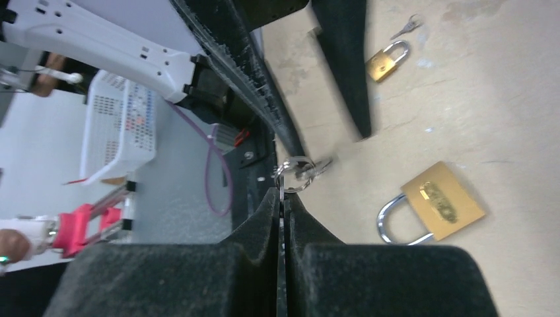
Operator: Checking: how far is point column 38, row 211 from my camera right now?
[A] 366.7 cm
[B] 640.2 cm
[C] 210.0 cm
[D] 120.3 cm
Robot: C
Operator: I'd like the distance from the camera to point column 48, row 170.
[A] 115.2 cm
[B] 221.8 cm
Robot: B
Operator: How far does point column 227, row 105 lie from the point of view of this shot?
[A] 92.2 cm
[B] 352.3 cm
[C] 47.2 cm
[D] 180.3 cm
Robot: C
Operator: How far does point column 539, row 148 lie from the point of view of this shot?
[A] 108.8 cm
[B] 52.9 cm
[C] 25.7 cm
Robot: C
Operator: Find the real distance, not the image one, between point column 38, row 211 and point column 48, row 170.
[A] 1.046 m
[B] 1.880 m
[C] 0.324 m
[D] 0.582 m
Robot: C
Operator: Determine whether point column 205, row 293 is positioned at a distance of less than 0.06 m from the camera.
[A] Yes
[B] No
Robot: A
